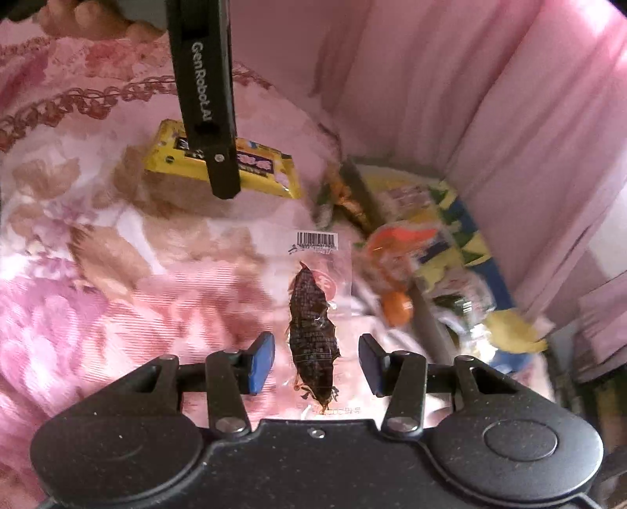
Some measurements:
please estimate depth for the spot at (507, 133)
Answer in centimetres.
Its depth is about 38.6 cm.
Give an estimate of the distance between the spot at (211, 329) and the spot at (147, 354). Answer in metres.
Just about 0.042 m.
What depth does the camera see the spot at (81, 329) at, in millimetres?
About 112 mm from the camera.
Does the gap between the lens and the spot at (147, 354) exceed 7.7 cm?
Yes.
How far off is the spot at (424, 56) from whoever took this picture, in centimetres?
Approximately 36.4 cm.
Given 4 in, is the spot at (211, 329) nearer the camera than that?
No.
